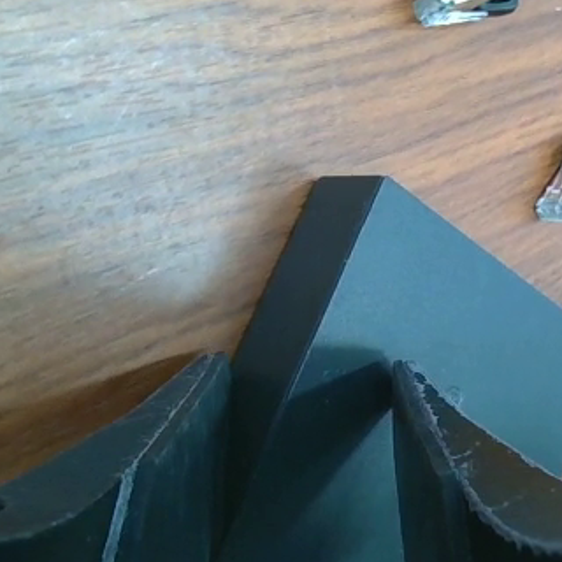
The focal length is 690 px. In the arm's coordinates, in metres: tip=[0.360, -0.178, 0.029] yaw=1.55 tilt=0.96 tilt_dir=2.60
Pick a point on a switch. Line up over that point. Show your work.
Switch: pixel (461, 325)
Where the gripper would land: (310, 373)
Error right in the image ≈ 0.038 m
Error up in the image ≈ 0.008 m
Image right, in the arm's axes = (cos(yaw), sin(yaw)) = (cos(1.55), sin(1.55)) = (0.021, 1.000)
Image up, in the arm's axes = (-sin(yaw), cos(yaw)) = (-1.000, 0.021)
Move = error right × image right + error up × image up = 0.038 × (0.021, 1.000) + 0.008 × (-1.000, 0.021) = (-0.007, 0.038) m
Goal = tip + move = (0.360, -0.178) + (-0.007, 0.038) = (0.353, -0.140) m
Length of the move = √((-0.007)² + 0.038²) = 0.039 m
Lined up to begin with (within 0.02 m)? 0.039 ≥ 0.02, so no
